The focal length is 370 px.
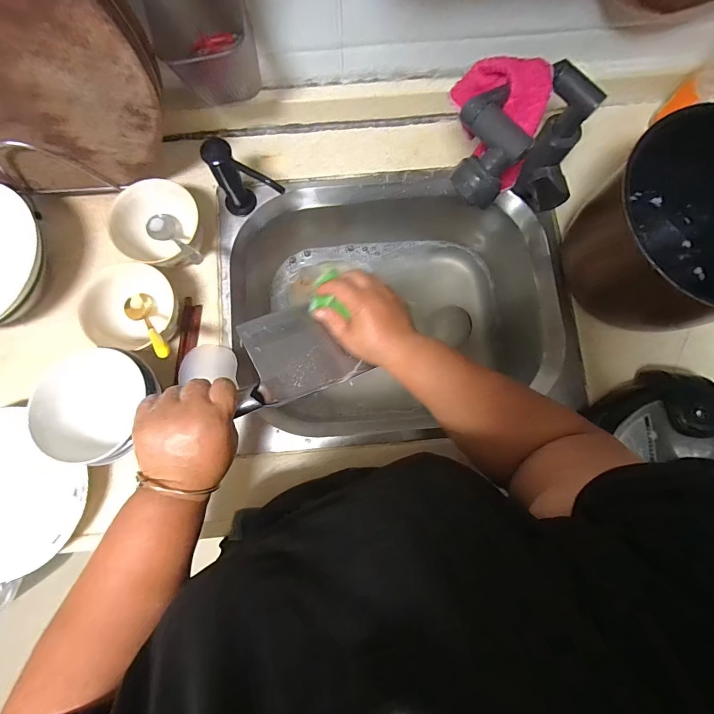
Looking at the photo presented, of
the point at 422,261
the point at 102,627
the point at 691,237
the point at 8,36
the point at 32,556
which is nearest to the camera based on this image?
the point at 102,627

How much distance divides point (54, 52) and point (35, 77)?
41 millimetres

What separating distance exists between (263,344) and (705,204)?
2.026 feet

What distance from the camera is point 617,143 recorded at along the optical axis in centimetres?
58.0

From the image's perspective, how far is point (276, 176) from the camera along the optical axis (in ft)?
1.808

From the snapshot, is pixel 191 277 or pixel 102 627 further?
pixel 191 277

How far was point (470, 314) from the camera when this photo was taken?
67.6 centimetres

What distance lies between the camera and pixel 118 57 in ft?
1.107

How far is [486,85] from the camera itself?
36.7cm

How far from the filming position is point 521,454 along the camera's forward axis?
13.54 inches

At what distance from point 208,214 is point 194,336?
0.605ft

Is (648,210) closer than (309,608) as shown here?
No

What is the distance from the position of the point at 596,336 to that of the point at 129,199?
2.209 feet

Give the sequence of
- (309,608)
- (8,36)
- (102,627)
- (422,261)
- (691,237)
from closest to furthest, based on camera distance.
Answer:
(309,608) → (102,627) → (8,36) → (691,237) → (422,261)

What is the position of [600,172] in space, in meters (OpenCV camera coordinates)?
(0.394, -0.298, 0.591)

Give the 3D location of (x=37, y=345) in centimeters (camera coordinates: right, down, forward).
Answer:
(-45.7, -1.7, 52.3)

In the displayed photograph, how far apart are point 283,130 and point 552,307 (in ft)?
1.610

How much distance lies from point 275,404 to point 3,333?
442 mm

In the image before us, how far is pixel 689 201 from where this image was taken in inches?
20.19

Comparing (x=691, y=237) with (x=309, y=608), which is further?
(x=691, y=237)

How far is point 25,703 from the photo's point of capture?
0.781 ft

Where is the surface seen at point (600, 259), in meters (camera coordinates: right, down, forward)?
(0.342, -0.137, 0.513)

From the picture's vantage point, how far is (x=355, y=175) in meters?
0.561
